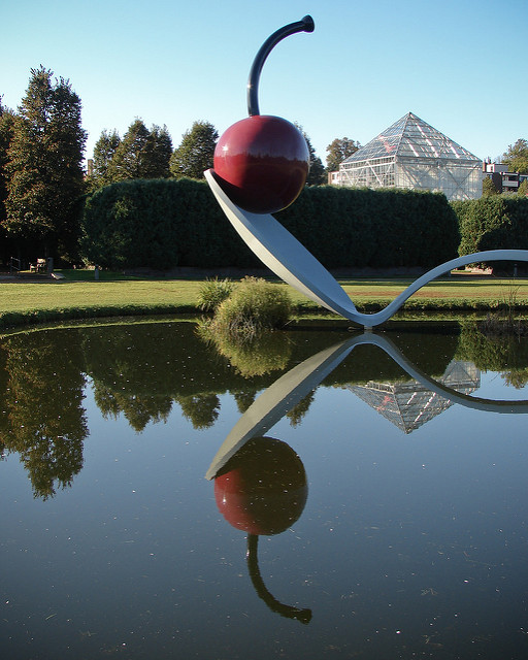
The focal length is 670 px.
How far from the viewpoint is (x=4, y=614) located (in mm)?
2709

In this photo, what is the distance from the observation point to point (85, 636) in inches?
100

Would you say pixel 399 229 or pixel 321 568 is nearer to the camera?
pixel 321 568

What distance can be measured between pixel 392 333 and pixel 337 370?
3713mm

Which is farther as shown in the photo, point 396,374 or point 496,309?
point 496,309

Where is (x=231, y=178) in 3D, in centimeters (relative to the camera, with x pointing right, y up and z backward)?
(-49, 226, -1002)

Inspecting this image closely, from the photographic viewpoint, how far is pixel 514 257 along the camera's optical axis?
1073 cm

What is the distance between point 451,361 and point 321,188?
794 inches

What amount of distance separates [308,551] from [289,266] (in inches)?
274

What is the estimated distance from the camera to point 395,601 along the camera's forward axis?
9.14 ft

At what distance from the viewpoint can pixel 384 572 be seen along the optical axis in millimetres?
3016

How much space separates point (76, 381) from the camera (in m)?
7.16

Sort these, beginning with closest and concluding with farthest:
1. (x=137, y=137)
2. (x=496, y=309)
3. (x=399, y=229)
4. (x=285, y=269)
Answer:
(x=285, y=269), (x=496, y=309), (x=399, y=229), (x=137, y=137)

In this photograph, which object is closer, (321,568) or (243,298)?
(321,568)

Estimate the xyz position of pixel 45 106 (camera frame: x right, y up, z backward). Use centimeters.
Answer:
(-884, 905, -2717)

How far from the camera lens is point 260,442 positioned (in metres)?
4.96

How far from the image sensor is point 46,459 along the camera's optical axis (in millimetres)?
4629

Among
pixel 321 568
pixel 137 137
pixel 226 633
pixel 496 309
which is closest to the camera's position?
pixel 226 633

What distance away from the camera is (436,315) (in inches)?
562

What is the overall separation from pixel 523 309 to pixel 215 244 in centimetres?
1382

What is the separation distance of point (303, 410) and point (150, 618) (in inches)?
133

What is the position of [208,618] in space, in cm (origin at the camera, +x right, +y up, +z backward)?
(-22, -115, -267)

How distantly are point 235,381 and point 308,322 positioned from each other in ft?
19.0
